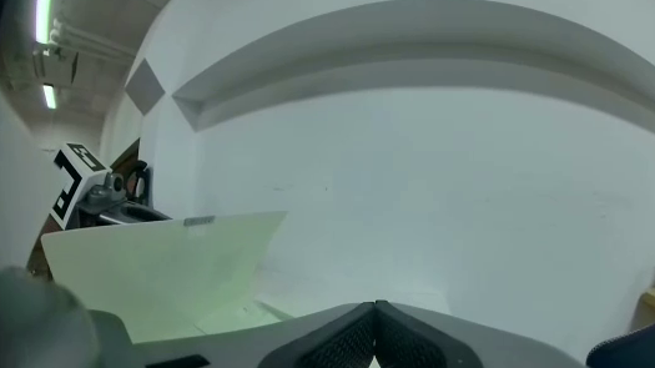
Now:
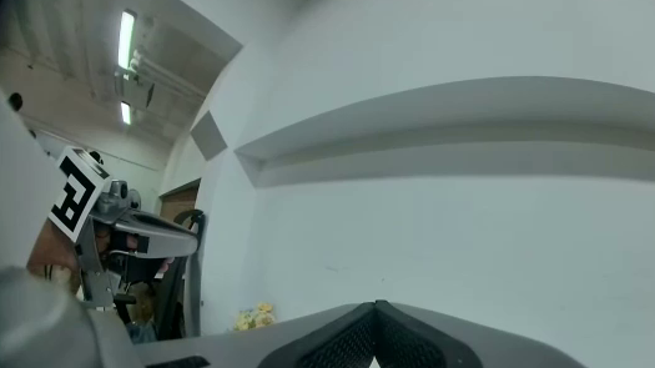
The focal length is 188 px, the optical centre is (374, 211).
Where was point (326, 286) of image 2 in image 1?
[275, 208]
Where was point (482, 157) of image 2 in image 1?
[411, 73]
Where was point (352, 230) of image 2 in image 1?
[294, 149]
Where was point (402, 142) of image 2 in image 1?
[338, 64]
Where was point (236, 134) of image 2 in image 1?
[173, 77]
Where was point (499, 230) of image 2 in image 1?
[426, 133]
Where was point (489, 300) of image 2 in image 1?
[421, 195]
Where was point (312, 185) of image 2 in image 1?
[253, 114]
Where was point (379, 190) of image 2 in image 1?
[318, 108]
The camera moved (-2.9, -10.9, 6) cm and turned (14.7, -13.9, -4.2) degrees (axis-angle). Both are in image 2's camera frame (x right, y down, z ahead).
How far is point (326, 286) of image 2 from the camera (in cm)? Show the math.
Match in image 1: (275, 208)
Lens distortion: too large to triangulate
Estimated depth ≈ 55.8 cm
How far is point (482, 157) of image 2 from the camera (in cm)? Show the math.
Match in image 1: (411, 73)
Lens distortion: too large to triangulate
Estimated depth ≈ 42.3 cm
